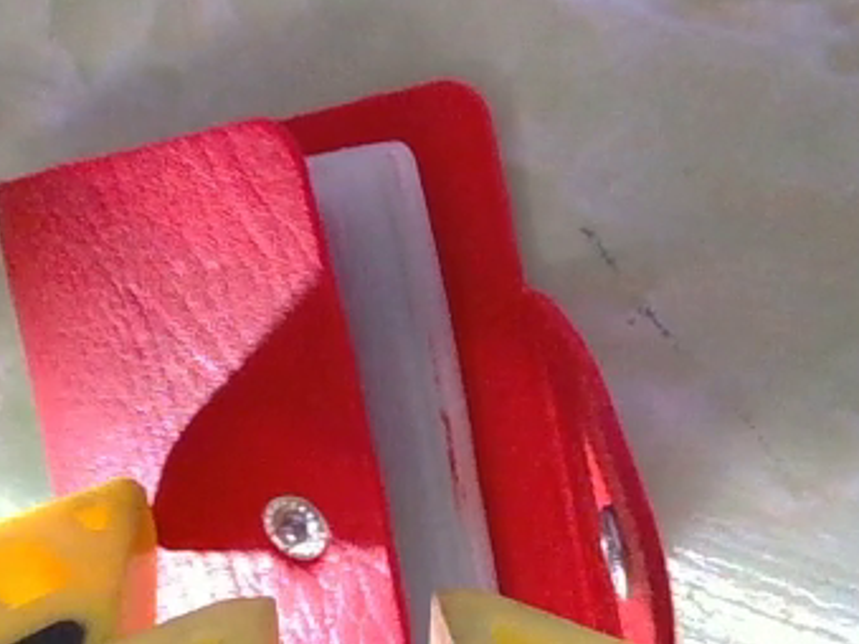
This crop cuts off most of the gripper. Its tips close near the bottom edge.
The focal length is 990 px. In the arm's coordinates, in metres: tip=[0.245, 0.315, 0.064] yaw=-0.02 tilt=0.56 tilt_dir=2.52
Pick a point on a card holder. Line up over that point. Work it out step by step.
Card holder: pixel (178, 330)
Going straight down, the gripper lands at: (508, 481)
Error right in the picture ≈ -0.041 m
Error up in the picture ≈ 0.021 m
Picture right, in the arm's axes = (cos(yaw), sin(yaw)) = (cos(-0.02), sin(-0.02)) = (1.000, -0.020)
Picture up, in the arm's axes = (-sin(yaw), cos(yaw)) = (0.020, 1.000)
Move = error right * picture right + error up * picture up = -0.041 * (1.000, -0.020) + 0.021 * (0.020, 1.000) = (-0.041, 0.022) m
New position = tip + move = (0.245, 0.315) + (-0.041, 0.022) = (0.204, 0.337) m
Distance to move = sqrt((-0.041)^2 + 0.022^2) = 0.047 m
Lined up before moving (within 0.02 m)? 0.047 >= 0.02, so no
